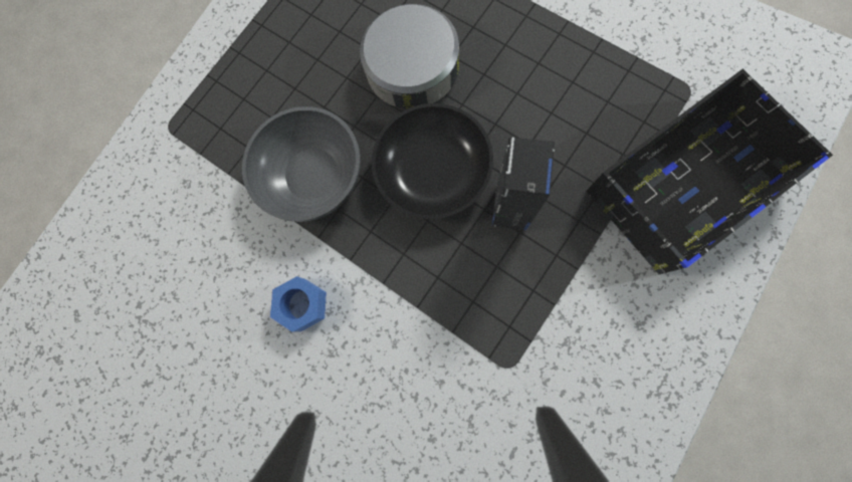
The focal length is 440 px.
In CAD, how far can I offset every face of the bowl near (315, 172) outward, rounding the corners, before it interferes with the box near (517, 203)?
113 mm
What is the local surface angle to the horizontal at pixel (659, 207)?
0°
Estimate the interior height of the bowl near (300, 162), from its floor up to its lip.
28 mm
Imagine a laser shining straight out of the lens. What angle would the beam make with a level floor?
78°
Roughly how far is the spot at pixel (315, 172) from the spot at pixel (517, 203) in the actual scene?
189 mm
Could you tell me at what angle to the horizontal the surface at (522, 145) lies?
1°
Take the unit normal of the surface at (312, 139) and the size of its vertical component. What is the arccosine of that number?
32°
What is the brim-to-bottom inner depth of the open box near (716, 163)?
43 mm
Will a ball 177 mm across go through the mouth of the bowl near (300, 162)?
No
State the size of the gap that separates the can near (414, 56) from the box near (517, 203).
94 mm
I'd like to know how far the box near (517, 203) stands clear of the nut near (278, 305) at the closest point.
150 mm
